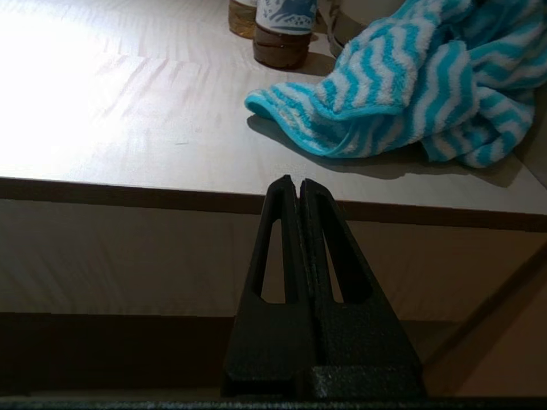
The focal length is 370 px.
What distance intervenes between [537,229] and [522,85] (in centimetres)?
12.2

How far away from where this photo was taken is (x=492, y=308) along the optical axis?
0.391 m

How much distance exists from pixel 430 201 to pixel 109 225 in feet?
0.801

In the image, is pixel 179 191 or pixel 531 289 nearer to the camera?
pixel 179 191

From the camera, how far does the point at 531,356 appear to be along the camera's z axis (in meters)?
0.351

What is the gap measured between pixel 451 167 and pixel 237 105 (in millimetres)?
203

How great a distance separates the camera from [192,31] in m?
0.460

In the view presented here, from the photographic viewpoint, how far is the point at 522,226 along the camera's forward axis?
0.303 metres

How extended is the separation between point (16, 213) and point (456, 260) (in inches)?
13.91

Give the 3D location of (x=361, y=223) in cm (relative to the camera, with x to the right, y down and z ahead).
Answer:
(6.8, 1.4, 28.6)

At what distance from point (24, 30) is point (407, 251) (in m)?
0.451

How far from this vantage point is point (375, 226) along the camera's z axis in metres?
0.290

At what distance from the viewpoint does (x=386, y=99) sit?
0.868 ft

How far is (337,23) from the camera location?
457 millimetres

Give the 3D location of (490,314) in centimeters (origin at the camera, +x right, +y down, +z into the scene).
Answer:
(23.5, 11.9, 39.7)

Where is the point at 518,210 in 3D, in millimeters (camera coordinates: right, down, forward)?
(198, 4, 296)

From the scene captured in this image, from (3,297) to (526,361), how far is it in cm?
49.0

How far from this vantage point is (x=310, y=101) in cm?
31.7

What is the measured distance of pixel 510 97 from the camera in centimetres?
31.9
